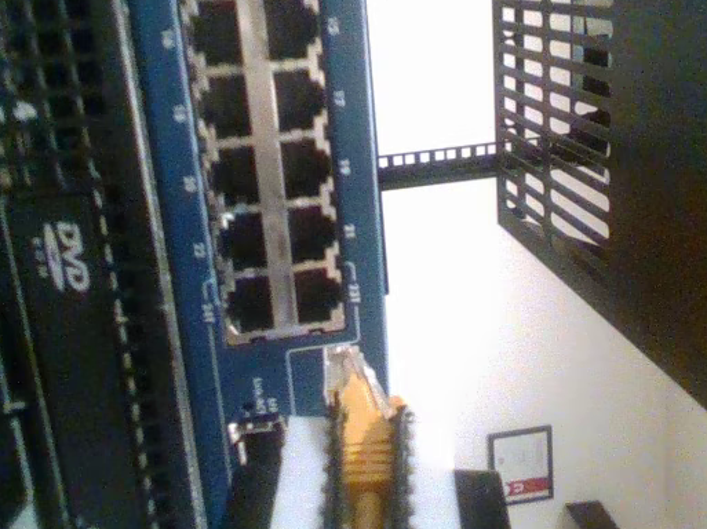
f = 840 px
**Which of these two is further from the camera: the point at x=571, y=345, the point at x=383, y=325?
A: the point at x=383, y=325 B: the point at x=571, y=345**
B: the point at x=571, y=345

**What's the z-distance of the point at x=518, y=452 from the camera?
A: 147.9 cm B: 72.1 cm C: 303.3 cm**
C: 303.3 cm

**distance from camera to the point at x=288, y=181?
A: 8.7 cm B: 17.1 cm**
B: 17.1 cm

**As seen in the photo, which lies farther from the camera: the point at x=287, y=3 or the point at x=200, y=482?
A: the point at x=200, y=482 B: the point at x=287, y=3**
A: the point at x=200, y=482

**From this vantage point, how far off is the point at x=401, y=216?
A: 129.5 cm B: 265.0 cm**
B: 265.0 cm

